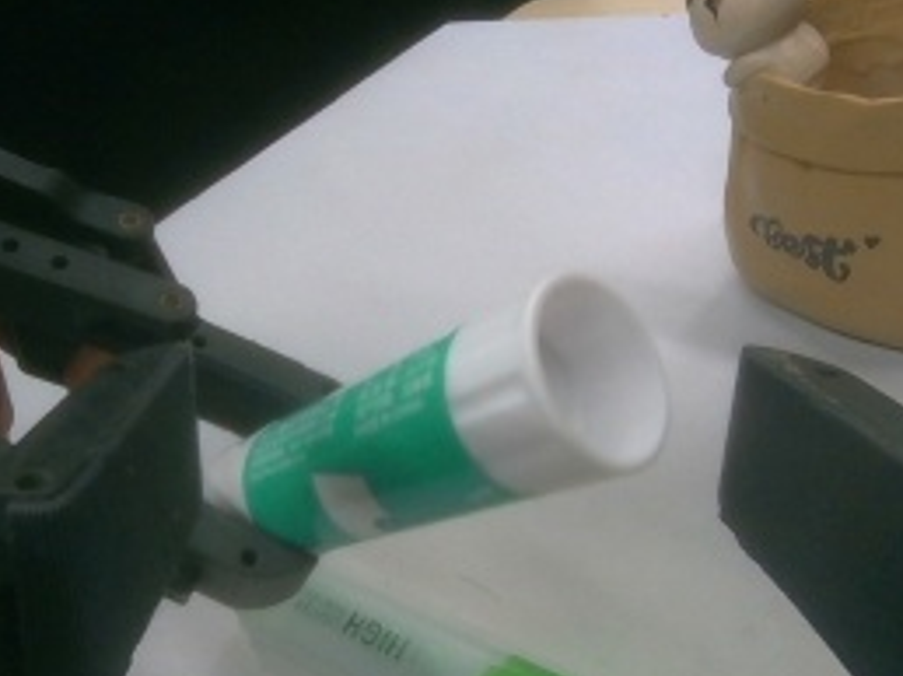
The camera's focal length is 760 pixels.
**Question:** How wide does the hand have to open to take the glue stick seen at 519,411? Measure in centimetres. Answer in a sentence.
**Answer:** The glue stick seen at 519,411 is approximately 2.2 centimetres in width.

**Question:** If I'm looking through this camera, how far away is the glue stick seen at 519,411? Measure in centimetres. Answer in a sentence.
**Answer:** The glue stick seen at 519,411 sits 8.6 centimetres from the camera.

